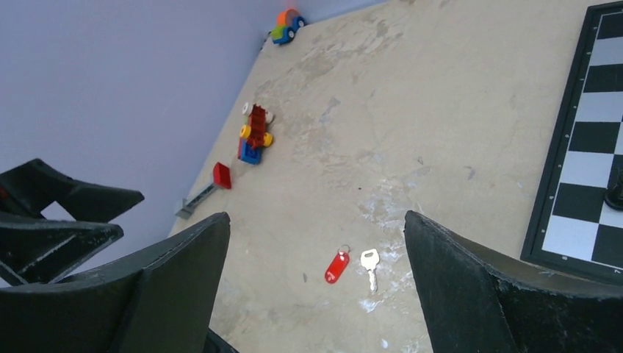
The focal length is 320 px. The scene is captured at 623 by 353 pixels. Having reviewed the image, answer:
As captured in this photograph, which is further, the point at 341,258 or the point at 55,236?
the point at 341,258

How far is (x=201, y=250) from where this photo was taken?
11.0 centimetres

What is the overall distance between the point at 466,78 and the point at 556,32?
0.115 m

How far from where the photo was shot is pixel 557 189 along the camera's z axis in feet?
1.038

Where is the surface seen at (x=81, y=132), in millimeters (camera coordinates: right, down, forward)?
(-497, -103, 665)

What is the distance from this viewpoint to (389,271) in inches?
15.86

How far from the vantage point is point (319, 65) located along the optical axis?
69.0 centimetres

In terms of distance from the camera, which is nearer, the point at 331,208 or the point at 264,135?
the point at 331,208

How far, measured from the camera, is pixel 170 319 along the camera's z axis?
8.9cm

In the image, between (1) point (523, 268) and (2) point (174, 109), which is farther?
(2) point (174, 109)

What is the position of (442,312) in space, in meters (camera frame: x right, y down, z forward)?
(0.039, 0.041, 0.100)

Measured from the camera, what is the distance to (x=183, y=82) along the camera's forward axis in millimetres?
802

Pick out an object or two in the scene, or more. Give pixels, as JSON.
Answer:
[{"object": "tiny wire keyring", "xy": [344, 248]}]

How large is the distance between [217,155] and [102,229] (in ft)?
1.693

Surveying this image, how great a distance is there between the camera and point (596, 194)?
295 mm

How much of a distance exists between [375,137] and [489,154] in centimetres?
17.3

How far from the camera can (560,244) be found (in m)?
0.295

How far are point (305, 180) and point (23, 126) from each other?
0.549 metres
